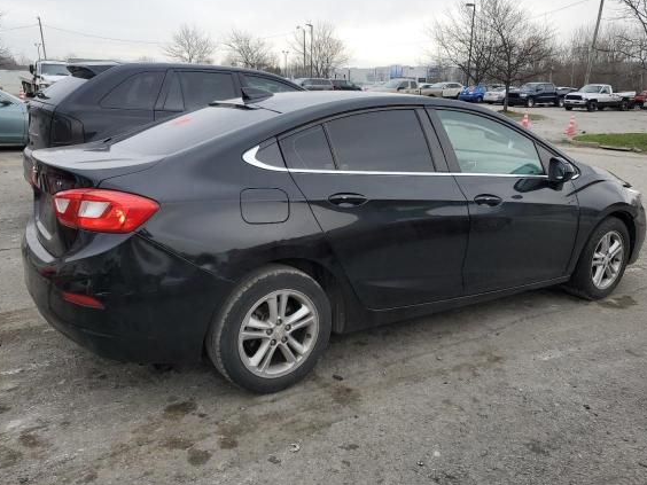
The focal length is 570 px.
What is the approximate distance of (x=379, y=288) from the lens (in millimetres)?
3284

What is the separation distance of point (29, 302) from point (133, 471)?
2269mm

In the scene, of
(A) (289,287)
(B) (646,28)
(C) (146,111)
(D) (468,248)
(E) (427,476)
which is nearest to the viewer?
(E) (427,476)

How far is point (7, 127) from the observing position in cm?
1133

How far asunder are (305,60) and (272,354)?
67.3 m

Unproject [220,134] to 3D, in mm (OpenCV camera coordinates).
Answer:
(-543, -571, 3036)

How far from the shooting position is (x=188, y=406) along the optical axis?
2938mm

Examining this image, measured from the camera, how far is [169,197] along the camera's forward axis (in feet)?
8.72

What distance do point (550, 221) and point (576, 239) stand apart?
388 mm

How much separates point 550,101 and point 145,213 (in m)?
45.7

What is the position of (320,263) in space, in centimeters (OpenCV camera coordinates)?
(-1, 11, 304)

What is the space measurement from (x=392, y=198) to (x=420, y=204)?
0.20 metres

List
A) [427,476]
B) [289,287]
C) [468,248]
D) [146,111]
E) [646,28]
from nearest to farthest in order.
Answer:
1. [427,476]
2. [289,287]
3. [468,248]
4. [146,111]
5. [646,28]

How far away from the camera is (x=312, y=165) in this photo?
3067 millimetres

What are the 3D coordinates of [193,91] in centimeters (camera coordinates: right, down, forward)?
(-148, -172, 652)

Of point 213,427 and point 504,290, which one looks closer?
point 213,427

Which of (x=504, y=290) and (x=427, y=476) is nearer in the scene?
(x=427, y=476)

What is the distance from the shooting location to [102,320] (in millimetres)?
2634

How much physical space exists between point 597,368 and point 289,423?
1921 millimetres

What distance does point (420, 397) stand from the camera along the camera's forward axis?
306 cm

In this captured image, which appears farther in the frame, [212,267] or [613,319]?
[613,319]

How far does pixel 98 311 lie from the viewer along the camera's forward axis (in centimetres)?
262

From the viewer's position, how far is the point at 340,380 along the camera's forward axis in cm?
324
